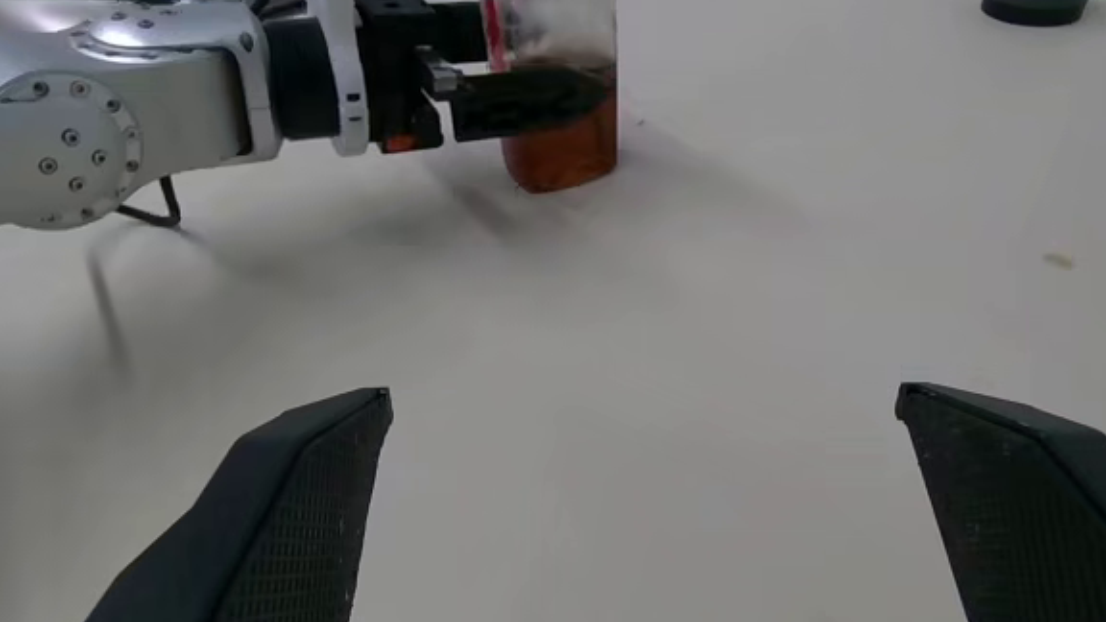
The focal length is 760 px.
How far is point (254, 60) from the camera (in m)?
0.304
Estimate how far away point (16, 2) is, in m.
0.285
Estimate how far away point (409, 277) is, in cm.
36.0
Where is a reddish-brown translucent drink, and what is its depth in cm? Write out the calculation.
Location: (565, 148)
Edge pixels: (488, 36), (615, 35)
Apparent span = √((615 − 488)² + (36 − 35)²) = 127 px
Actual span ≈ 5.9 cm
Distance = focal length × actual span / apparent span = 760 × 5.9 / 127 = 35.3 cm
